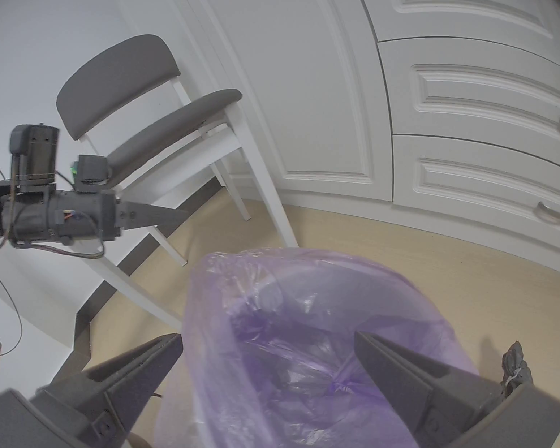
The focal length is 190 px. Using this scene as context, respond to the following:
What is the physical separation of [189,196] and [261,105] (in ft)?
2.408

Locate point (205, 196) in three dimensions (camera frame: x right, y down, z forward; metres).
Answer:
(-0.453, -0.177, 1.088)

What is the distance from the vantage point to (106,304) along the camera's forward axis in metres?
0.695

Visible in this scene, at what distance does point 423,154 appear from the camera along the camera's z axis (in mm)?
331

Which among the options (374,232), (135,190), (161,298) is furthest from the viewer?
(161,298)

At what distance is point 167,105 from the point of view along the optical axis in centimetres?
81.7

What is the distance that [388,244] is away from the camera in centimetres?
46.6

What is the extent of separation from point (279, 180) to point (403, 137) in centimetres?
42.3

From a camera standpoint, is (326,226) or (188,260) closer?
(326,226)

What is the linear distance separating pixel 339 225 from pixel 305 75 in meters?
0.420

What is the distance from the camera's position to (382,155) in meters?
0.394

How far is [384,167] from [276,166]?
1.130ft

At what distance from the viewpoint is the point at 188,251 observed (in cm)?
77.0

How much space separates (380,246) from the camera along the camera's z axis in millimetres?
470

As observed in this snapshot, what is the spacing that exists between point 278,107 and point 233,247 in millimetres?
483

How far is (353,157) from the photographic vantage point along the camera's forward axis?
44.4cm

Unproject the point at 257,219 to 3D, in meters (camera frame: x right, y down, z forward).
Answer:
(-0.091, -0.018, 0.763)

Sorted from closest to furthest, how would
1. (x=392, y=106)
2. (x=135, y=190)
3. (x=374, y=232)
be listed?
(x=135, y=190)
(x=392, y=106)
(x=374, y=232)

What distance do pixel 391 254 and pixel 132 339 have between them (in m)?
0.885

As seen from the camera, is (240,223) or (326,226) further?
(240,223)

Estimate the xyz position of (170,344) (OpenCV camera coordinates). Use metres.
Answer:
(-0.051, 0.056, 0.068)

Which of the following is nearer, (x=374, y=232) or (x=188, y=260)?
(x=374, y=232)

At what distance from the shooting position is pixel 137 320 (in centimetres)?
54.4
